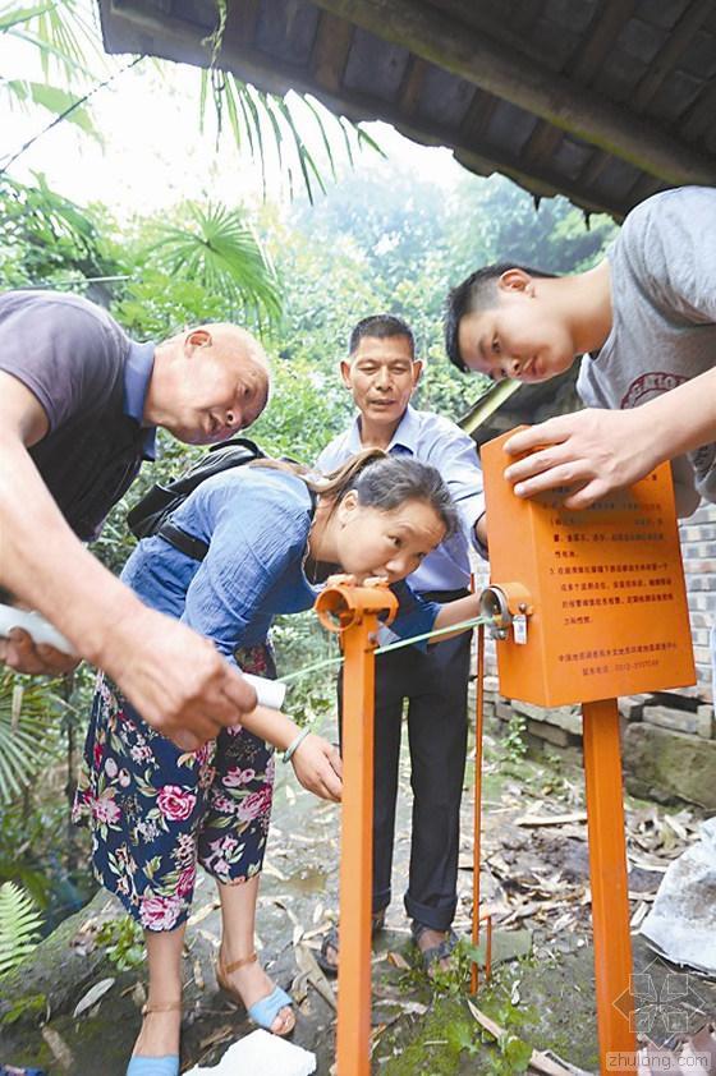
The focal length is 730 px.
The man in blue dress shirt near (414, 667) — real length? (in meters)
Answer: It's 1.655 m long.
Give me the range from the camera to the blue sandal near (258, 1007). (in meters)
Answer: The depth is 1.591 m.
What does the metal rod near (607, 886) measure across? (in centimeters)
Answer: It's about 5.2 cm across.
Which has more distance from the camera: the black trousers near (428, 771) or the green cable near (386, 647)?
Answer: The black trousers, by depth.
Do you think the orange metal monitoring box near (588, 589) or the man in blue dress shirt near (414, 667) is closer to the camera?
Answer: Looks like the orange metal monitoring box.
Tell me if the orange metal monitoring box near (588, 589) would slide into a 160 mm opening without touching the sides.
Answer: No.
